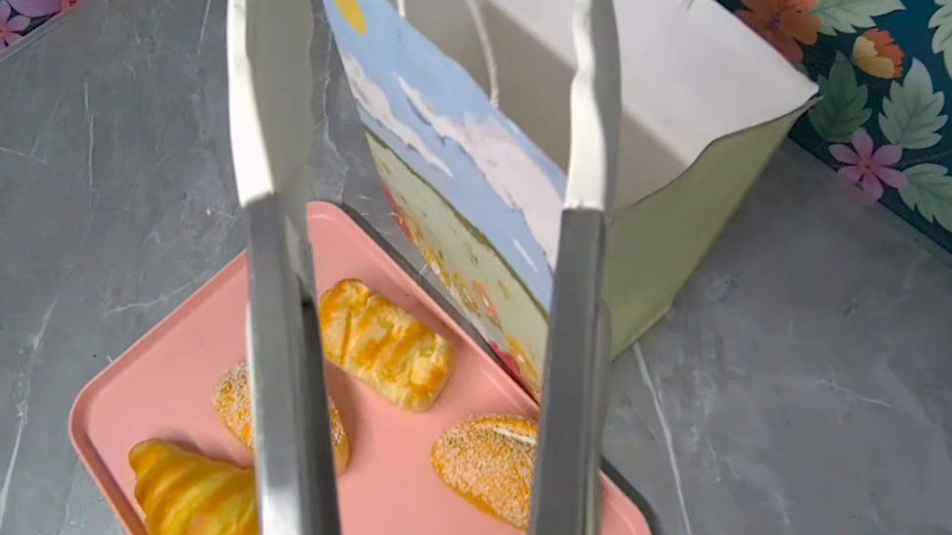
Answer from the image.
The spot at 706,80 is 21.3 centimeters above the table.
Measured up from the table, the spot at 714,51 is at 22.6 centimeters.
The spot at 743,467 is 0.0 centimeters above the table.
